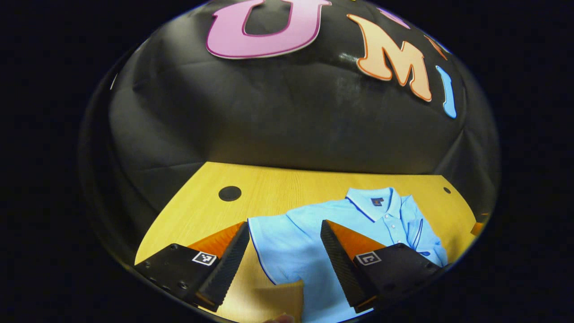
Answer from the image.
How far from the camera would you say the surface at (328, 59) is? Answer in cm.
The surface at (328, 59) is at a depth of 22.1 cm.
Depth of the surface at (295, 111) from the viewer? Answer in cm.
The surface at (295, 111) lies at roughly 30.4 cm from the camera.
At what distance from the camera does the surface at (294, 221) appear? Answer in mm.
From the lens, the surface at (294, 221) is about 241 mm away.
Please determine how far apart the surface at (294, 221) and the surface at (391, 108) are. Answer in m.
The surface at (294, 221) and the surface at (391, 108) sit about 0.391 m from each other.
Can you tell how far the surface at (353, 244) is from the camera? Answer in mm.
The distance from the camera to the surface at (353, 244) is 89 mm.
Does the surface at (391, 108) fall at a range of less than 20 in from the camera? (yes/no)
Yes.
